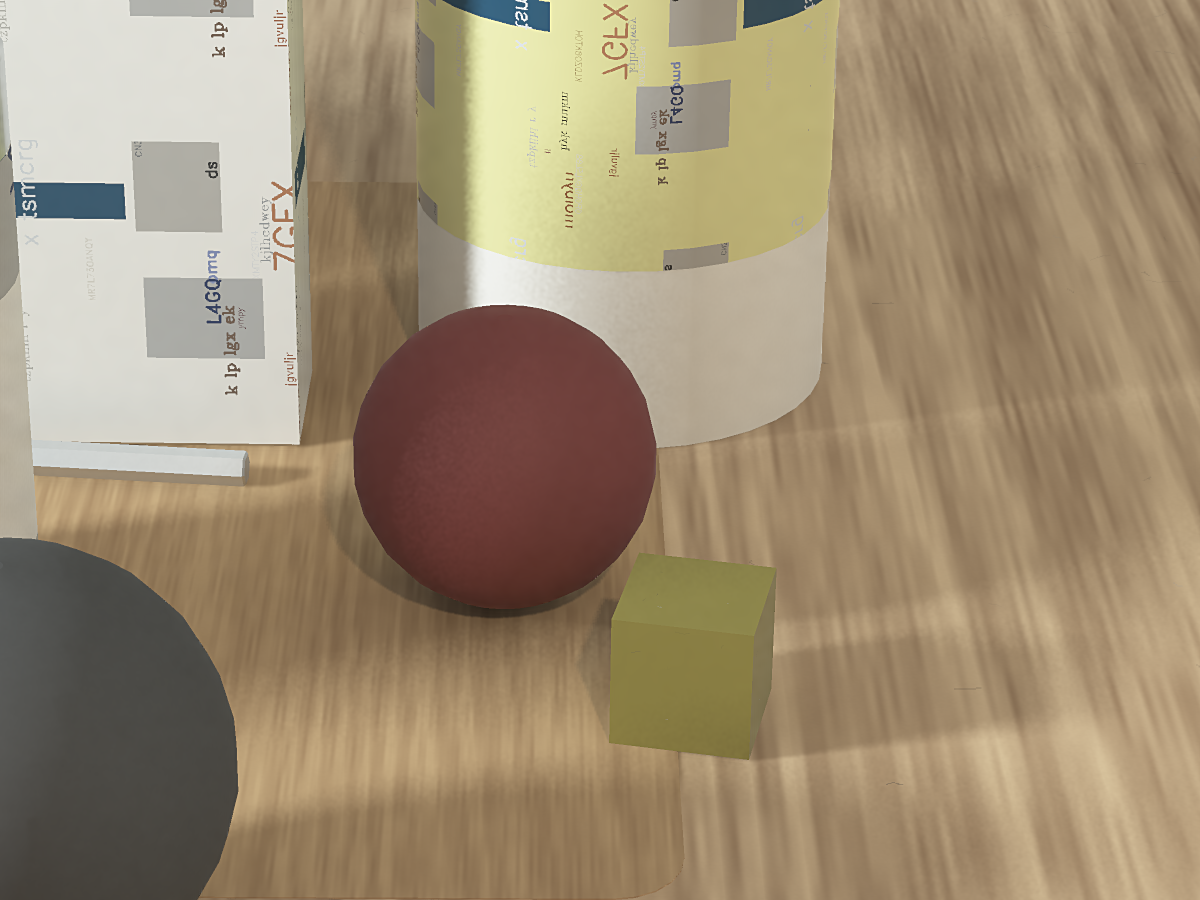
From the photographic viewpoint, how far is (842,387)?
0.720 m

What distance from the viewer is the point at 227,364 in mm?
681

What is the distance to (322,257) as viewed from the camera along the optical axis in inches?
30.65

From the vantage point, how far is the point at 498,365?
1.974 ft

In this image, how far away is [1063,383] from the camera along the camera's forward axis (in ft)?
2.375

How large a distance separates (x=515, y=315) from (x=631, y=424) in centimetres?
2.9

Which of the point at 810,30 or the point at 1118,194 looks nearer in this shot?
the point at 810,30

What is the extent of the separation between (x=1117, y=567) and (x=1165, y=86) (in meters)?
0.273

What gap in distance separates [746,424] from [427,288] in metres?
0.073

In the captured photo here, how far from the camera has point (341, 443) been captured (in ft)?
2.271

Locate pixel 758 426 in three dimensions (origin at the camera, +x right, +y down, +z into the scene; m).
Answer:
(0.033, -0.005, 0.702)

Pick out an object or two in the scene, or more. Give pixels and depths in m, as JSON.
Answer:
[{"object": "ball", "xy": [504, 456], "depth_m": 0.597}]

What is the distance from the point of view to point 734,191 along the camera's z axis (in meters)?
0.672

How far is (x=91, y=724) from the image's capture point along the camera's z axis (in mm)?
482

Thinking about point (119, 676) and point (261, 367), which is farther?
point (261, 367)

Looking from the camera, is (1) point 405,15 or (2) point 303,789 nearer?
(2) point 303,789

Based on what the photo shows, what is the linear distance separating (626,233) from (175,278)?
0.299 feet

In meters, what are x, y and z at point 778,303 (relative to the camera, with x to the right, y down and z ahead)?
(0.037, -0.030, 0.692)
